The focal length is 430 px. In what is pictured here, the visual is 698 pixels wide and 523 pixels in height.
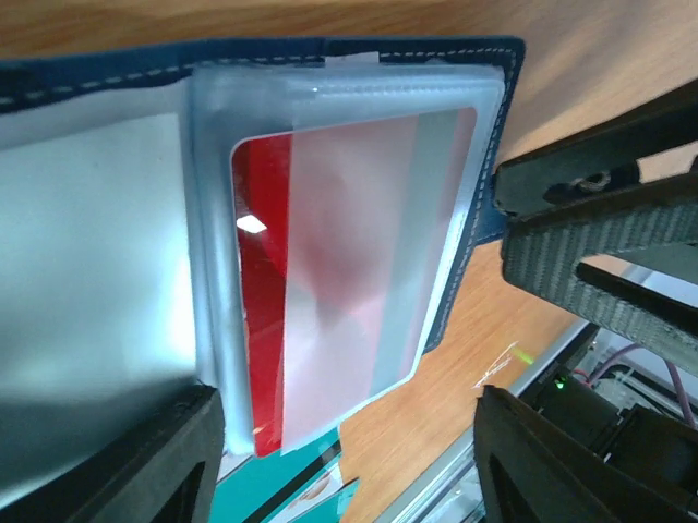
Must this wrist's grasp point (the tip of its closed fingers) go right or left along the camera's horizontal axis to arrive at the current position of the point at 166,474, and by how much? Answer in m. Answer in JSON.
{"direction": "left", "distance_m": 0.032}

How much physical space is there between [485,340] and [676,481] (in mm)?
235

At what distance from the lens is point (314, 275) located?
3.88 inches

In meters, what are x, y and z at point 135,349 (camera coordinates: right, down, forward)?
(-0.040, 0.017, 0.081)

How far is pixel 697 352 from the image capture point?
92 millimetres

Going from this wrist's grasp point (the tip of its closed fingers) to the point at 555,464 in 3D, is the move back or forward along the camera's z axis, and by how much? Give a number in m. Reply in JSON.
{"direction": "back", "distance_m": 0.032}

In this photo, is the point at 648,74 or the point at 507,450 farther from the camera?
the point at 648,74

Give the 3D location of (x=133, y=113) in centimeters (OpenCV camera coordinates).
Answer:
(-3.1, -2.1, 6.1)

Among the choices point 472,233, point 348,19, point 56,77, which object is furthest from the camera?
point 472,233

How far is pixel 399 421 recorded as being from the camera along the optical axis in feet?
0.700

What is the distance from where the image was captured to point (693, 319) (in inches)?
3.72

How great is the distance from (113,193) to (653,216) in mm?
96

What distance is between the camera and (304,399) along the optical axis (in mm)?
124

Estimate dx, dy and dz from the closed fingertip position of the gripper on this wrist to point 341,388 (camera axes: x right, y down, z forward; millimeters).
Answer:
(-2, 8, 40)

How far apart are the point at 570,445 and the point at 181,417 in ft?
0.221

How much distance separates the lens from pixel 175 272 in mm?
79

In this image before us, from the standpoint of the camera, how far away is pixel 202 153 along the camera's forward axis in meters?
0.070

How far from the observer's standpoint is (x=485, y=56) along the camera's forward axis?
0.346 ft

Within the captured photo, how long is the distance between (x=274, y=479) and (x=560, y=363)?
366 mm

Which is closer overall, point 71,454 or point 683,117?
point 71,454

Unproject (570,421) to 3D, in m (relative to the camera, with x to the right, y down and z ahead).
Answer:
(0.210, 0.152, 0.394)

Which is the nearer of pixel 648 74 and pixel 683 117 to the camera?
pixel 683 117

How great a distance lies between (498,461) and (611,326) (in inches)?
1.62

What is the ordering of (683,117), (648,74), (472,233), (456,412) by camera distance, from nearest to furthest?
(683,117)
(472,233)
(648,74)
(456,412)

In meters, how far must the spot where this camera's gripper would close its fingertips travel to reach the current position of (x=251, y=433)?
0.035

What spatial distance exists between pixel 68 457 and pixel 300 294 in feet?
0.186

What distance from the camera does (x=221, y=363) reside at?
0.095 meters
